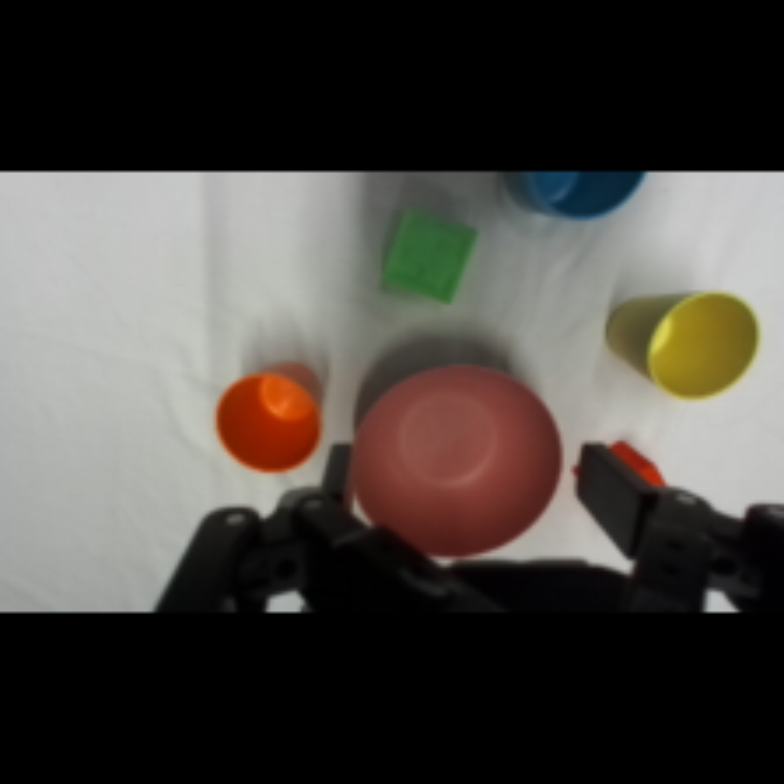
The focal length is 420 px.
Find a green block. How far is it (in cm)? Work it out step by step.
Pixel: (428, 257)
Edges: (392, 243), (465, 268)
Span in the image = sqrt((465 - 392)^2 + (268 - 243)^2) = 77 px
True span ≈ 5.7 cm
Distance = focal length * true span / span in the image = 420 * 5.7 / 77 = 31.1 cm
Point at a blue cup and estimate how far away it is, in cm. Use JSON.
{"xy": [561, 194], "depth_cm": 34.4}
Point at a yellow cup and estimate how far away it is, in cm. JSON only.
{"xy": [691, 348], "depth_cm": 35.3}
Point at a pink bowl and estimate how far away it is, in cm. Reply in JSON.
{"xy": [456, 460], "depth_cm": 41.0}
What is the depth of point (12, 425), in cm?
39.7
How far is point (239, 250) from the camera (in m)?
0.35
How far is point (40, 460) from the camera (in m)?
0.41
